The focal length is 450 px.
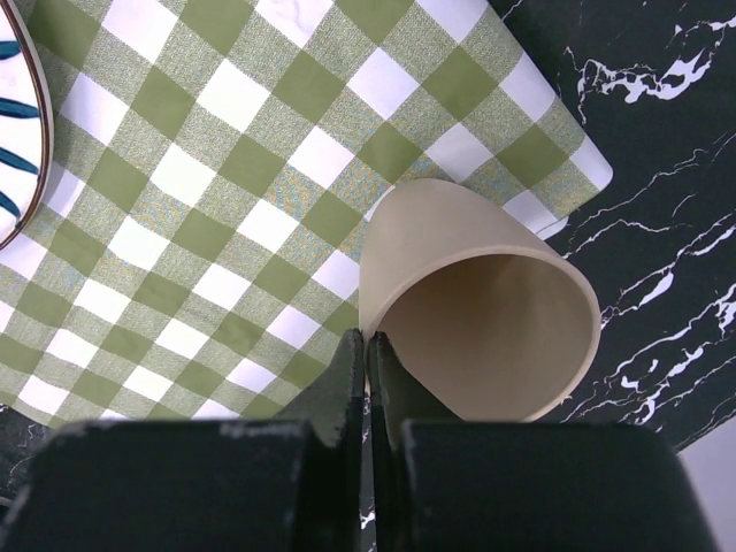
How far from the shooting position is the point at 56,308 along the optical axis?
263 mm

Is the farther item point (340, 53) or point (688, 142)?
point (688, 142)

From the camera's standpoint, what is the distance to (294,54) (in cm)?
20.3

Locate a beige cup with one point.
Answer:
(460, 265)

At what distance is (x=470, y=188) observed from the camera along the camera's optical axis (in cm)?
23.7

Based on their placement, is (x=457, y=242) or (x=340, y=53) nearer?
(x=457, y=242)

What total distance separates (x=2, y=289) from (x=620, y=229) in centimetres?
36.1

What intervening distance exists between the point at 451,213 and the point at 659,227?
6.92 inches

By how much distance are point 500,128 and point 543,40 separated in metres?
0.047

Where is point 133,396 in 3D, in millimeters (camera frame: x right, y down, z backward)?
(-161, 78, -302)

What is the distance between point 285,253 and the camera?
25.7 centimetres

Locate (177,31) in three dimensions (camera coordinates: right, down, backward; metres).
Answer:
(-0.087, -0.111, -0.198)

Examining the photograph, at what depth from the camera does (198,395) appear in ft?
0.998

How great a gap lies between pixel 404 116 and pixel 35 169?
182mm

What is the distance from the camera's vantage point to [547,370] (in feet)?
0.538

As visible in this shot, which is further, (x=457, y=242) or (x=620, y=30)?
(x=620, y=30)

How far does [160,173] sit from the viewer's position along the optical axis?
8.95 inches

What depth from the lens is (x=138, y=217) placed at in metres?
0.238
